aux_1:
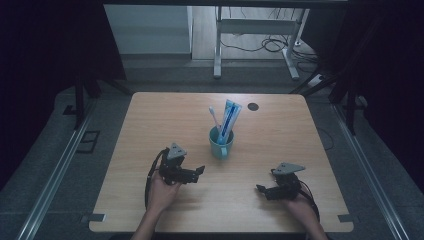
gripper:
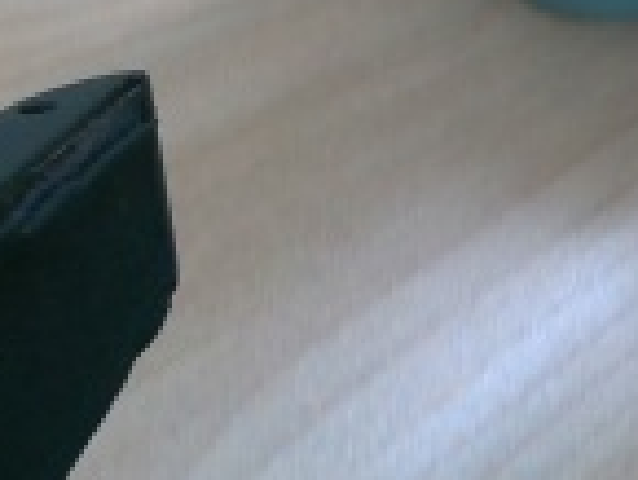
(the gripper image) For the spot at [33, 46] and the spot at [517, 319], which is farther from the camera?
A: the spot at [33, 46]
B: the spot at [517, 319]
A
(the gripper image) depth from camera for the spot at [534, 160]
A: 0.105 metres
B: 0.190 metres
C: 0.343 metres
B
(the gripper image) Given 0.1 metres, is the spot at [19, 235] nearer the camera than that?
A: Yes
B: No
A
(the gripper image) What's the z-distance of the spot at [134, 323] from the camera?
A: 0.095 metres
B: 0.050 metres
A
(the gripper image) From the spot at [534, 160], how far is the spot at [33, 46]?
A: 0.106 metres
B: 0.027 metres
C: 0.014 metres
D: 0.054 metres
A
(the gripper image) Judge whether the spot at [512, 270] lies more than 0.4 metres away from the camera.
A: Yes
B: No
B
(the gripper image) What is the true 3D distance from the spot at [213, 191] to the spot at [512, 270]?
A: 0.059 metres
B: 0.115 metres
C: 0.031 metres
A
